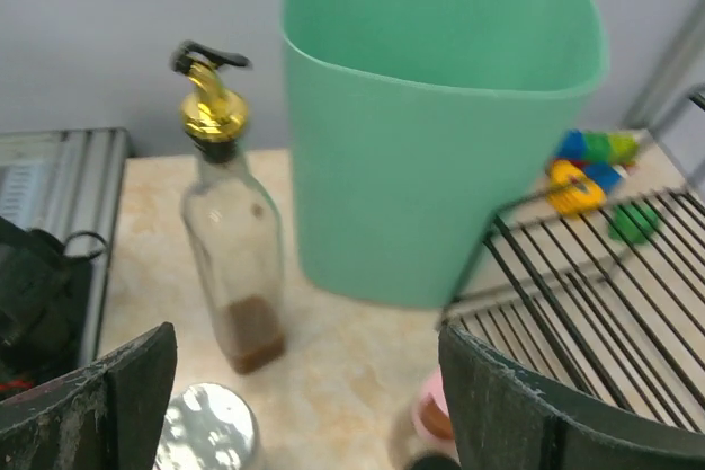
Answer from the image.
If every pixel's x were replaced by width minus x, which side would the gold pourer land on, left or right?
right

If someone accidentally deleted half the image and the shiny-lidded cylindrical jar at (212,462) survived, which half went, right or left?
right

